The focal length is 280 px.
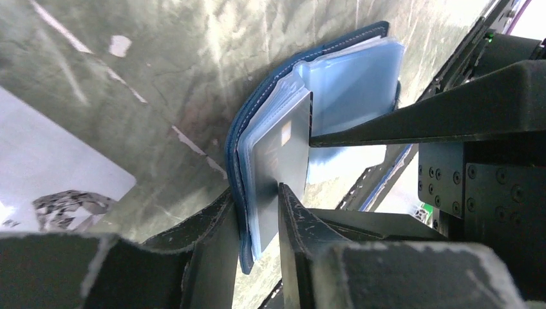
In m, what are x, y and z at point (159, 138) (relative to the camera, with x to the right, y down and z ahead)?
(-0.048, -0.008, 0.118)

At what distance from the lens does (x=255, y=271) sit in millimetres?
239

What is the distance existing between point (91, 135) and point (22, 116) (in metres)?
0.024

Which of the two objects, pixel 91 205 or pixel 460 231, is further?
pixel 460 231

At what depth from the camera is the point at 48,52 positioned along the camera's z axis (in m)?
0.081

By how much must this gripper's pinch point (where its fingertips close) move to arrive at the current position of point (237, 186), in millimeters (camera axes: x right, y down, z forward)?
(-9, -5, -30)

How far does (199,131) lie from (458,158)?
126mm

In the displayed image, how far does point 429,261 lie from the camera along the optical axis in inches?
1.27

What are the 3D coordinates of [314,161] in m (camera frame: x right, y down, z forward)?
(0.028, 0.004, 0.186)

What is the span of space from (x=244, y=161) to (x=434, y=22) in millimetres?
256

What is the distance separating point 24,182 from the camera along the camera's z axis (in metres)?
0.082

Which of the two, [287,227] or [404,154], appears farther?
[404,154]

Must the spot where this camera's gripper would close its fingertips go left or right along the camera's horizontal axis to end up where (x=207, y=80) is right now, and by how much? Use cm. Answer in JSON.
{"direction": "left", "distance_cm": 2.2}

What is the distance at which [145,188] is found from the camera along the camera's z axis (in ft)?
0.409

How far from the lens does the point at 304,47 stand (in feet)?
0.507

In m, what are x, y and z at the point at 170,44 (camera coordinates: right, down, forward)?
(-0.038, -0.042, 0.104)

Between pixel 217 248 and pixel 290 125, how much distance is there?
0.242 ft

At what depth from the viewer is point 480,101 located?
0.096m

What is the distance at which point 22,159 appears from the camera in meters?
0.079

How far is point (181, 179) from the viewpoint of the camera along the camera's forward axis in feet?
0.449

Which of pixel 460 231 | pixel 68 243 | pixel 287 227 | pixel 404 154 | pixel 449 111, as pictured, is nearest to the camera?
pixel 68 243

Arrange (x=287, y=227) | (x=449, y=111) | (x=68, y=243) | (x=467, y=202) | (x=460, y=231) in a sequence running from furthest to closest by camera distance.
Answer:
(x=460, y=231) > (x=467, y=202) > (x=449, y=111) > (x=287, y=227) > (x=68, y=243)

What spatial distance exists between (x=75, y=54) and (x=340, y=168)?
16.7 cm

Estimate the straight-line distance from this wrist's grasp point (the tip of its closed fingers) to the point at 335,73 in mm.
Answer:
75

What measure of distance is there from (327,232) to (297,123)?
7.1 cm

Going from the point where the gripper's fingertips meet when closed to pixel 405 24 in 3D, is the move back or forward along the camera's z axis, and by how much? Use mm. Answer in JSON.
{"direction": "forward", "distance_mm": 74}

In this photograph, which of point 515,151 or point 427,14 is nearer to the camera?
point 515,151
